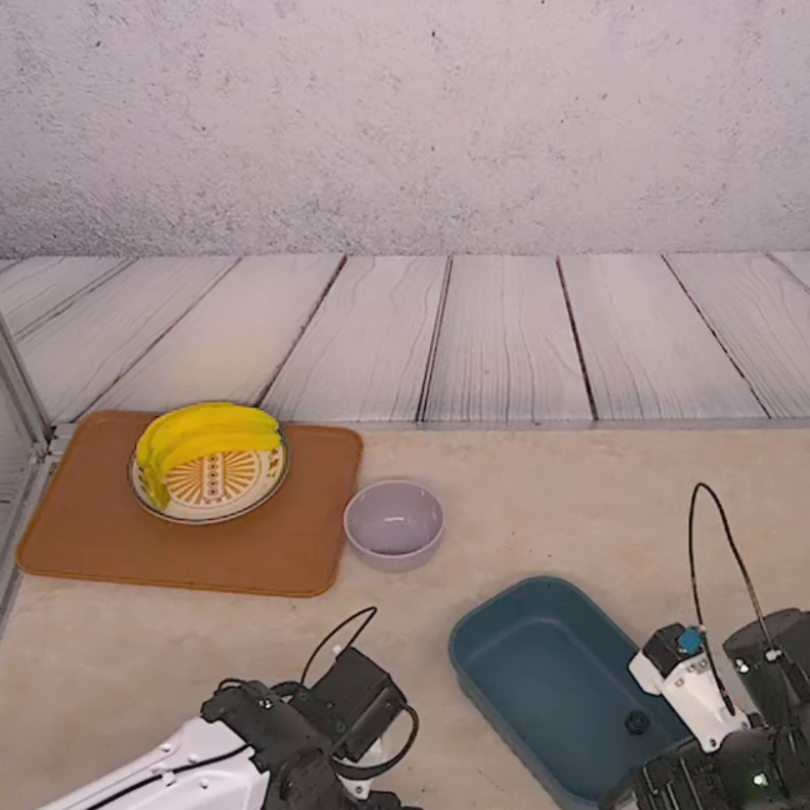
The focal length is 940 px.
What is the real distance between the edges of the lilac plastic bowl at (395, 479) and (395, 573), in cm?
11.2
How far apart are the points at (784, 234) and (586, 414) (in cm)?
33.5
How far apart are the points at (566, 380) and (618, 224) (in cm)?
23.0
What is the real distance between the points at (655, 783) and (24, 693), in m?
0.68
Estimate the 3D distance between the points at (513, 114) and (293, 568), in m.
0.55
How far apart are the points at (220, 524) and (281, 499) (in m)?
0.08
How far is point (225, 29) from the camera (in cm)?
89.3
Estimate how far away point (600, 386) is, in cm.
122.7
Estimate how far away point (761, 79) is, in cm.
92.7
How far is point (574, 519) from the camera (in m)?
1.14
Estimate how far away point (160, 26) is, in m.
0.89
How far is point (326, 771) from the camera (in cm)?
63.1
